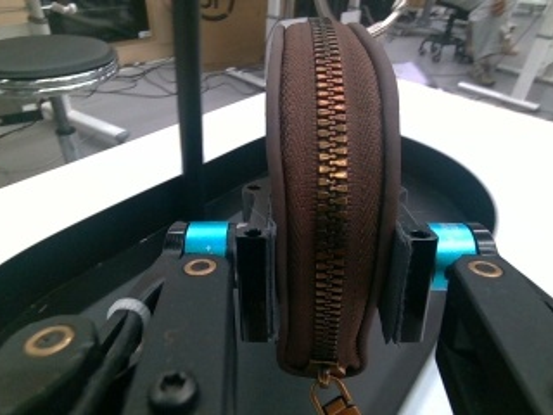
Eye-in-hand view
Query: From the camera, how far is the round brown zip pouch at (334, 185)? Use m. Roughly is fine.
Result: 0.08 m.
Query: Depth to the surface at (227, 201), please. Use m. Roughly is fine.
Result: 0.24 m.
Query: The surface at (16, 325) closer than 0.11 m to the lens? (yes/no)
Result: No.
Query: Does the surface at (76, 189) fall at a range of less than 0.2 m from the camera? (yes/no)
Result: No.
